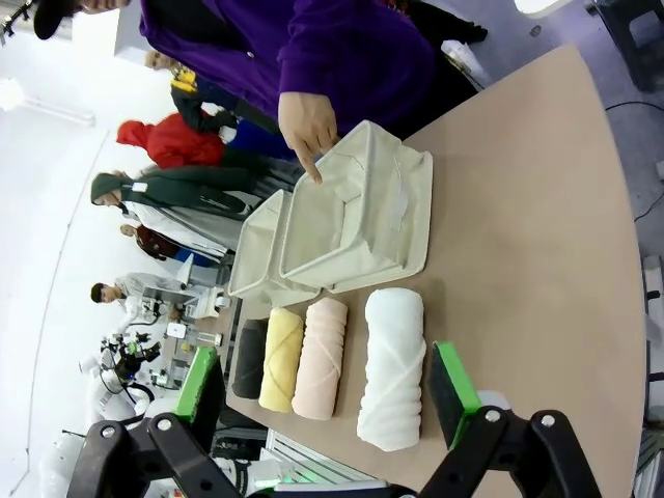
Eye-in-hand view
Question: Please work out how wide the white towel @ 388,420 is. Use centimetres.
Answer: Somewhere near 7.1 centimetres.

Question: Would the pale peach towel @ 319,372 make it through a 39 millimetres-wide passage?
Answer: No

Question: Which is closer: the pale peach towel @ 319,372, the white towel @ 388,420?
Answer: The white towel is nearer the lens.

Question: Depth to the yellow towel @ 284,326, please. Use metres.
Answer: Around 0.795 metres.

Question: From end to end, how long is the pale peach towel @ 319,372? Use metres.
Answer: Around 0.214 metres long.

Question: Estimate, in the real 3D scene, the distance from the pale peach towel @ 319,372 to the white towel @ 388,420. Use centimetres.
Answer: I get 21.9 centimetres.

